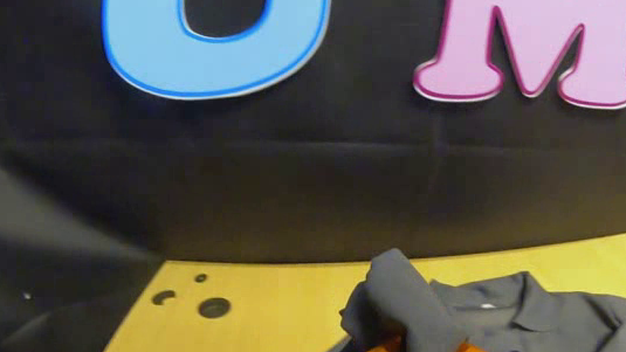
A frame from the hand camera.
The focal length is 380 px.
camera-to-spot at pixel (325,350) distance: 17.5 in
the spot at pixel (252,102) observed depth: 18.0 in
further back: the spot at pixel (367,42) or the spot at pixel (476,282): The spot at pixel (476,282)
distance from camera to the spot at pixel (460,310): 18.1 in
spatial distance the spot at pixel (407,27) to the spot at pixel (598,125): 13.2 in
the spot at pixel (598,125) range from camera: 17.0 in
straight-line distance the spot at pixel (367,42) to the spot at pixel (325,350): 17.2 in
